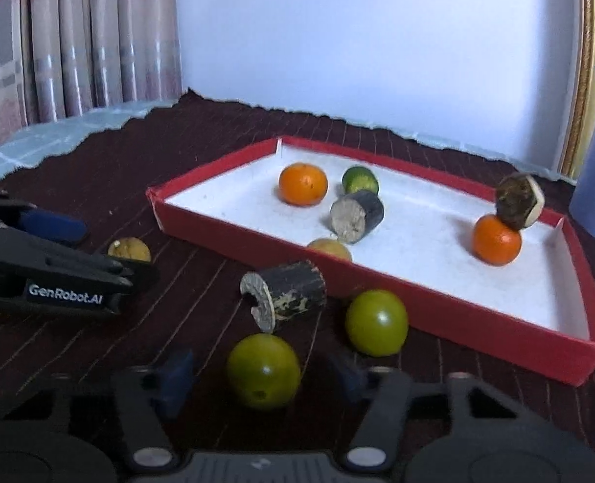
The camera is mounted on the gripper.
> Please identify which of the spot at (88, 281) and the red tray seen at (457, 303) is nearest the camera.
The spot at (88, 281).
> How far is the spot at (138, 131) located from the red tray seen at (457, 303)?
Approx. 54 centimeters.
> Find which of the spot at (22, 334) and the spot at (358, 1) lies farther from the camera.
The spot at (358, 1).
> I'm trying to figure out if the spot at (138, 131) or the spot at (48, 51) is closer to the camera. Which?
The spot at (138, 131).
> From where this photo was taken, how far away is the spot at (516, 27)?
Approx. 61 centimeters.
